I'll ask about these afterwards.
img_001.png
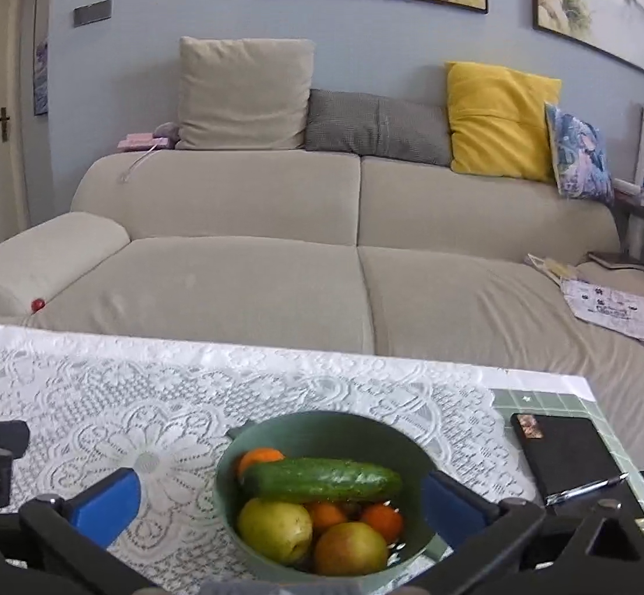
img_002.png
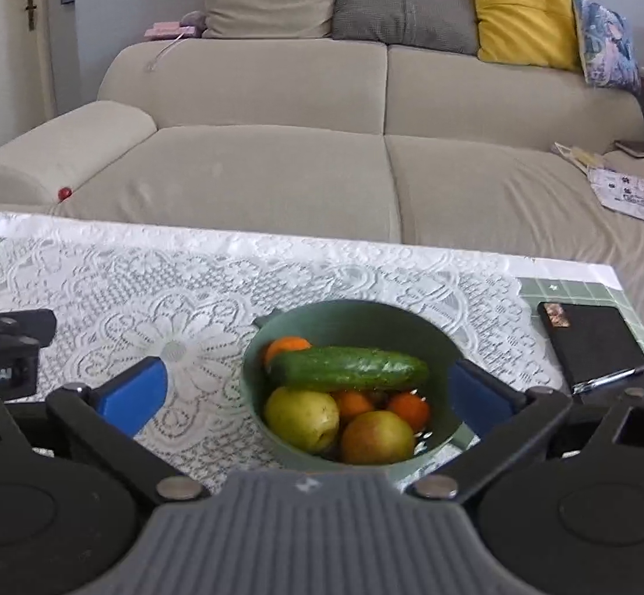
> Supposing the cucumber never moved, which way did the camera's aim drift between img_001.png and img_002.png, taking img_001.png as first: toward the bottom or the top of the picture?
the bottom
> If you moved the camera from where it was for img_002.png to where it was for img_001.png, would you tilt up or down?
up
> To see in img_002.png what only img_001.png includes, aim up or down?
up
